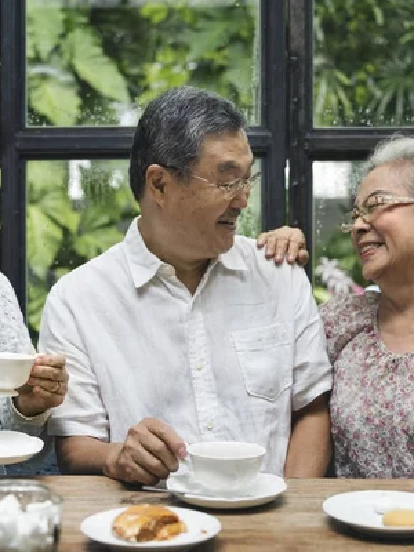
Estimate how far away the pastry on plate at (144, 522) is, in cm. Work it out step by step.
Opposite edges: (112, 530), (185, 525)
True span ≈ 11.1 cm
Apparent span = √((185 − 112)² + (530 − 525)²) = 73 px
Focal length ≈ 990 px
Distance = focal length × true span ÷ apparent span = 990 × 11.1 ÷ 73 = 150.5 cm
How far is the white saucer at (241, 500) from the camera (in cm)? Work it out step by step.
Opposite edges: (167, 490), (287, 487)
True span ≈ 20.8 cm
Apparent span = √((287 − 167)² + (490 − 487)²) = 120 px
Distance = focal length × true span ÷ apparent span = 990 × 20.8 ÷ 120 = 171.6 cm
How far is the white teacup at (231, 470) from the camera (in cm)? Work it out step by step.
Opposite edges: (187, 452), (266, 452)
True span ≈ 13.3 cm
Apparent span = 266 − 187 = 79 px
Distance = focal length × true span ÷ apparent span = 990 × 13.3 ÷ 79 = 166.7 cm
